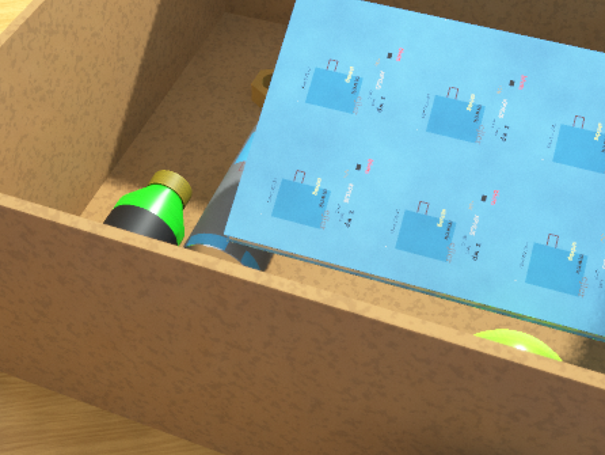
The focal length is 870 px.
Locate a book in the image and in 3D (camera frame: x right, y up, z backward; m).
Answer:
(471, 166), at (0.099, 0.036, -0.520)

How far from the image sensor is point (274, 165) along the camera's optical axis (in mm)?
523

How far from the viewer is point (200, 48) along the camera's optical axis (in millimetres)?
739

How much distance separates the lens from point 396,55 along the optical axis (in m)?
0.54

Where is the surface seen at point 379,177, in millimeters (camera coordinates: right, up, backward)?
(45, 30, -519)

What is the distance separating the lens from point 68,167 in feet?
1.89

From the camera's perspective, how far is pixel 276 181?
0.52 meters

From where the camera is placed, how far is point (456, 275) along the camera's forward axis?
0.50 metres

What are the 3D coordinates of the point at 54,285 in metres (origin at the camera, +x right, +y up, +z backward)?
(-0.123, -0.029, -0.423)

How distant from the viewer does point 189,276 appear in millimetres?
375

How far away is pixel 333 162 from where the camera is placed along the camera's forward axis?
52.3cm
